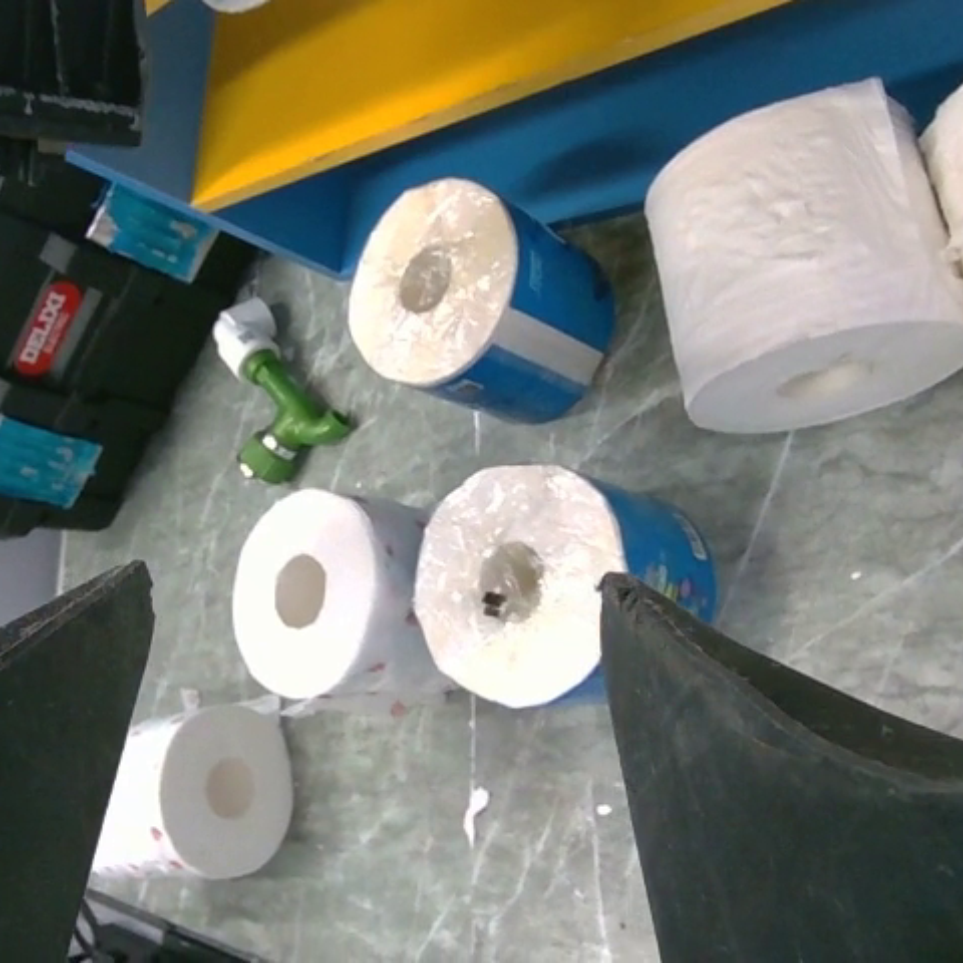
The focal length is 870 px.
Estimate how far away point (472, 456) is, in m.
0.540
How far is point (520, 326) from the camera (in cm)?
42.5
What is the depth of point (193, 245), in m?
0.643
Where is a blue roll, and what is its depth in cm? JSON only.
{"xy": [478, 311], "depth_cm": 42.0}
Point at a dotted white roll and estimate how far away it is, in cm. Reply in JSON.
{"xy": [815, 291], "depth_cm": 31.3}
